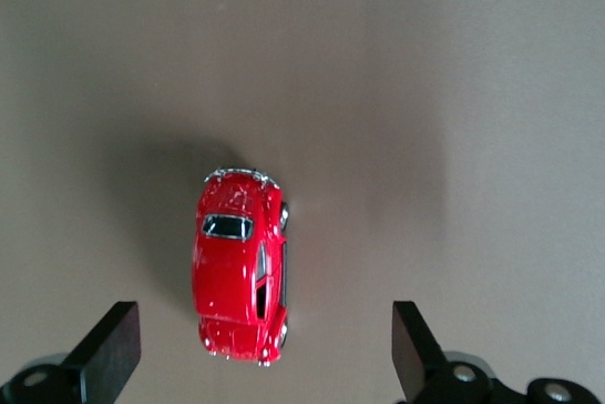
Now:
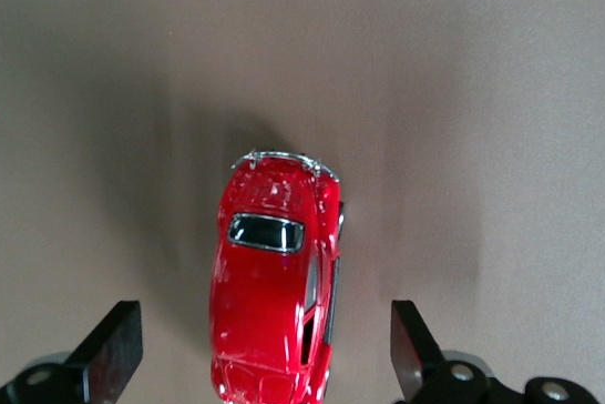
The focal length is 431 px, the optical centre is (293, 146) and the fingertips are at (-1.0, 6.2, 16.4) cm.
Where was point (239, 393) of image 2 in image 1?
[219, 346]
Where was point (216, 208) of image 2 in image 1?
[194, 210]
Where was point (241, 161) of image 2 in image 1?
[210, 176]
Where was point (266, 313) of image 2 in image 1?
[231, 284]
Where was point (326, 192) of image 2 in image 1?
[270, 196]
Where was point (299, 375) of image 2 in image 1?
[260, 329]
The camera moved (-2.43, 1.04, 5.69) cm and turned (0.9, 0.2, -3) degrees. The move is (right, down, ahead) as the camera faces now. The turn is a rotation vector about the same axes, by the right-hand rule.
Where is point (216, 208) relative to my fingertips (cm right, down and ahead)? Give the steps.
Match in image 1: (194, 210)
Lens distortion: small
Corrected for the turn = (194, 210) rotated by (-0.9, -0.2, 3) degrees = (189, 212)
Shift in x = 189 - 216 = -27 px
Pixels from centre = 189 - 293 = -104 px
Depth = (focal length * move right - pixels from centre * move ahead) / shift = (431 * (-2.43) - (-104) * 5.69) / (-27) = (-1047.33 - (-591.76)) / (-27) = -455.57 / (-27) = 16.9 cm
Right of the camera = (x - centre x) * depth / focal length = (216 - 293) * 16.9 / 431 = -3.0 cm
Down from the camera = (y - centre y) * depth / focal length = (208 - 146) * 16.9 / 431 = 2.4 cm
Offset = (right, down, depth) - fingertips = (-3.0, 2.4, 16.9) - (-1.0, 6.2, 16.4) = (-2.0, -3.8, 0.5) cm
Between the fingers? no
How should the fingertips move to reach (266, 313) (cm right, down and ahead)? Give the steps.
Match in image 1: (231, 284)
Lens distortion: small
Corrected for the turn = (231, 284) rotated by (-0.9, -0.2, 3) degrees = (222, 288)
Shift in x = 222 - 266 = -44 px
Pixels from centre = 222 - 293 = -71 px
Depth = (focal length * move right - pixels from centre * move ahead) / shift = (431 * (-2.43) - (-71) * 5.69) / (-44) = (-1047.33 - (-403.99)) / (-44) = -643.34 / (-44) = 14.6 cm
Right of the camera = (x - centre x) * depth / focal length = (266 - 293) * 14.6 / 431 = -0.9 cm
Down from the camera = (y - centre y) * depth / focal length = (313 - 146) * 14.6 / 431 = 5.7 cm
Offset = (right, down, depth) - fingertips = (-0.9, 5.7, 14.6) - (-1.0, 6.2, 16.4) = (0.1, -0.5, -1.8) cm
Between the fingers? yes
